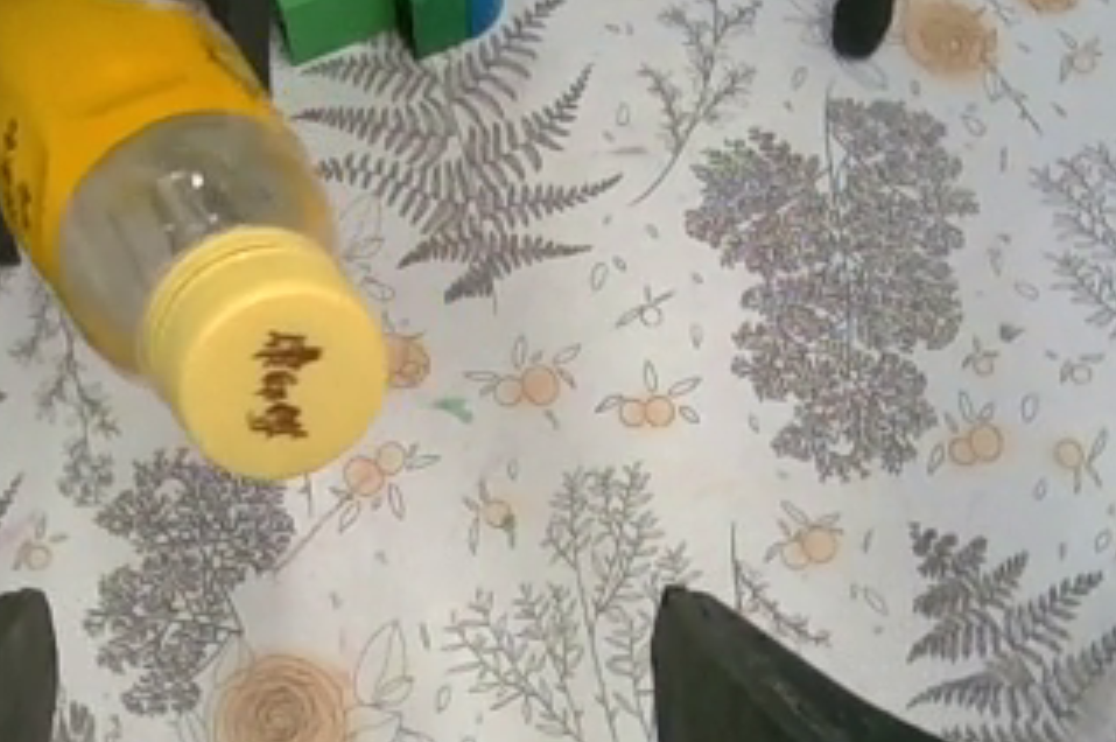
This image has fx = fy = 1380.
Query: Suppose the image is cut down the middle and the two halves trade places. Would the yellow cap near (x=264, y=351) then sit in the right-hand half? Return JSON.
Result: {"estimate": "yes"}
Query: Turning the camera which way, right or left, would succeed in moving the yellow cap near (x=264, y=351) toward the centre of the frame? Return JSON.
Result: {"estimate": "left"}
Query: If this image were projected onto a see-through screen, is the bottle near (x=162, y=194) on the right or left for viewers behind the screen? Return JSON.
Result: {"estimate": "right"}
